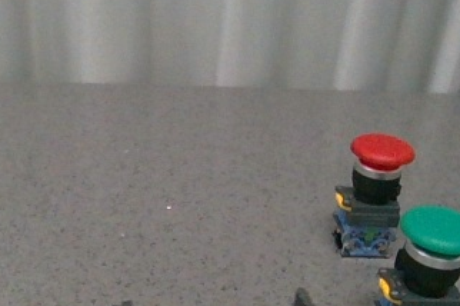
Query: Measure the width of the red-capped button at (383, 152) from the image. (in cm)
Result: 3.7 cm
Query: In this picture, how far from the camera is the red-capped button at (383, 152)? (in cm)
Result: 34.9 cm
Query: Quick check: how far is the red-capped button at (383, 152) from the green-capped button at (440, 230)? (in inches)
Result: 3.6 in
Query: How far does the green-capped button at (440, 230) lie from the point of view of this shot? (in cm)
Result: 27.0 cm
